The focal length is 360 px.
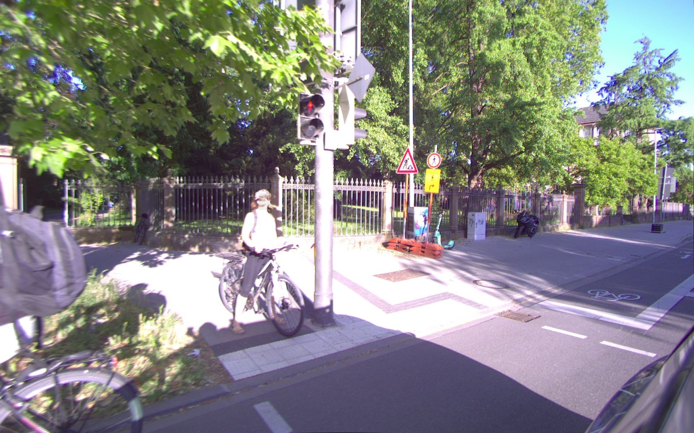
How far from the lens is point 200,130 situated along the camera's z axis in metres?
19.8

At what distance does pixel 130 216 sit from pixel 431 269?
11613mm

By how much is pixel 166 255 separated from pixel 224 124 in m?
5.69

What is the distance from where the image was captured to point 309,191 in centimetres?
1036

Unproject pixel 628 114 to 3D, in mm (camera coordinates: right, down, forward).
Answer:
(34179, -11268, 42957)

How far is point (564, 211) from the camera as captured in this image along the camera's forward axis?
2062 centimetres

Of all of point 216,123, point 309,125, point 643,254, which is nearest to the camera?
point 309,125

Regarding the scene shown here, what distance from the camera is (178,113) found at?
16.0 feet

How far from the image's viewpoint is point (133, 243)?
12.6 m

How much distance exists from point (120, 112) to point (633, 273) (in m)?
11.0

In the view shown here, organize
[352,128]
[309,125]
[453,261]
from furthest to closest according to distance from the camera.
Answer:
1. [453,261]
2. [352,128]
3. [309,125]

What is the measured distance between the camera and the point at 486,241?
1324cm

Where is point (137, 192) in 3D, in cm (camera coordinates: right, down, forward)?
(-784, -72, 1372)

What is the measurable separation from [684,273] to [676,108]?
5067cm

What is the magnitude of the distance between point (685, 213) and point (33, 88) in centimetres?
6007

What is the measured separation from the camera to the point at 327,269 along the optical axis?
26.2 feet

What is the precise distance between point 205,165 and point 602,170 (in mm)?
28960

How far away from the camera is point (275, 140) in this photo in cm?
2435

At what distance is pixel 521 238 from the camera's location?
14470mm

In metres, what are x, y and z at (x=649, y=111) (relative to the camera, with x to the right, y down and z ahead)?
(36.52, -11.52, 42.65)

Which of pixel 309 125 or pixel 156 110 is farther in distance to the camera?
pixel 156 110

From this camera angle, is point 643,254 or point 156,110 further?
point 643,254

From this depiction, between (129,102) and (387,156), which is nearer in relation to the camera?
(129,102)
